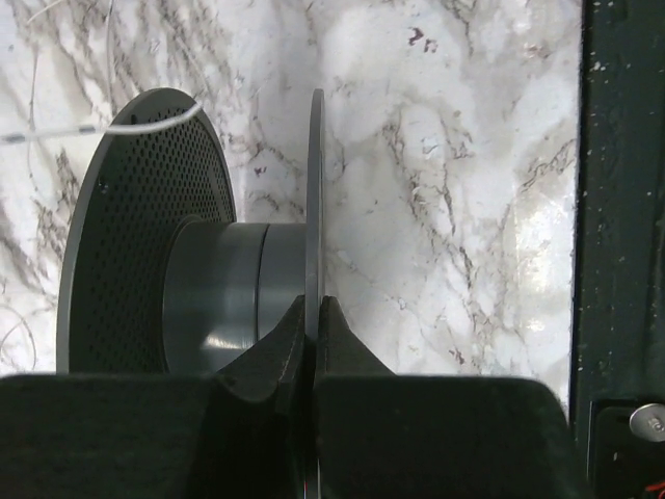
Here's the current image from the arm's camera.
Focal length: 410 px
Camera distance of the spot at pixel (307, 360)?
about 9.2 cm
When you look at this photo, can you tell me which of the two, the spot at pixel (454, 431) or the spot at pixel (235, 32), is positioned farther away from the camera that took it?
the spot at pixel (235, 32)
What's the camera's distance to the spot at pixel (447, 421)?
about 3.1 cm
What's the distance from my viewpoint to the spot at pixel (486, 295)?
about 28.5 cm
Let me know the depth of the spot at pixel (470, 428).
about 3.1 cm
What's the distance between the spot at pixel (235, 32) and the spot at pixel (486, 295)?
about 25.0 cm
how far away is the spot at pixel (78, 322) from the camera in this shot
about 10.6 cm
